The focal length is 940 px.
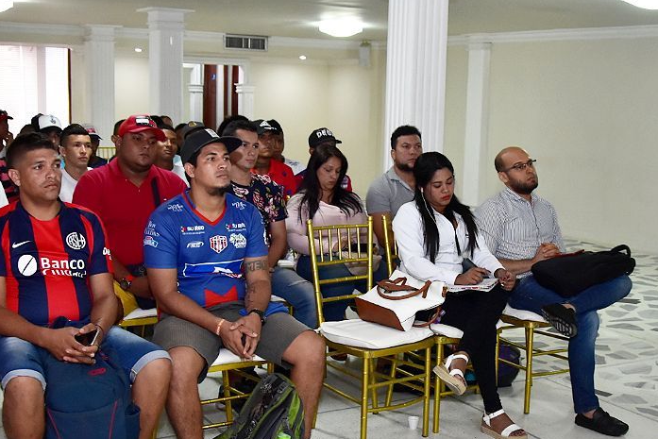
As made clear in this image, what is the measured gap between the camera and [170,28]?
1000 centimetres

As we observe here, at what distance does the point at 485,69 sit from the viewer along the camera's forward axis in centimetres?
1199

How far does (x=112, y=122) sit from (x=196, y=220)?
9727 mm

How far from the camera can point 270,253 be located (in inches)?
189

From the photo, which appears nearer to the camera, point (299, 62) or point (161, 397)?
point (161, 397)

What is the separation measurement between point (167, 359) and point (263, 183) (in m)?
1.62

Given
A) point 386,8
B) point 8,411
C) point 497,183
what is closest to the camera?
point 8,411

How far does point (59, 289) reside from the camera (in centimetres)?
340

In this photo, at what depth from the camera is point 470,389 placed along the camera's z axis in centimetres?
478

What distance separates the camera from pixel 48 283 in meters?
3.39

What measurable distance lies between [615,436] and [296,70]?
12585 millimetres

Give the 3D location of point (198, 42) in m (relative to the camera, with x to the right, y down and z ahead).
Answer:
(-1.83, -2.50, 13.81)

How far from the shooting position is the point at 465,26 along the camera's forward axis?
10.9 metres

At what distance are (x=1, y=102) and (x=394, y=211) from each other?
1086 centimetres

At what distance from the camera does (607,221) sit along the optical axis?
34.8 ft

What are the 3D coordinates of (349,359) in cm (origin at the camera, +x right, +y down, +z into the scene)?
(12, 80, 538)

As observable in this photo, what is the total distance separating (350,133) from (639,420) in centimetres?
1159

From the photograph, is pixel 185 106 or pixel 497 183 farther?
pixel 185 106

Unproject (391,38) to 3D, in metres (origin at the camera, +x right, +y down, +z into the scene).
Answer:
(0.38, -1.10, 5.79)

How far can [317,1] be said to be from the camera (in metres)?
9.06

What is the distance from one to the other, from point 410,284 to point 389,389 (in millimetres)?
546

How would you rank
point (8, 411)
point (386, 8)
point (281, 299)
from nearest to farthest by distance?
point (8, 411) → point (281, 299) → point (386, 8)
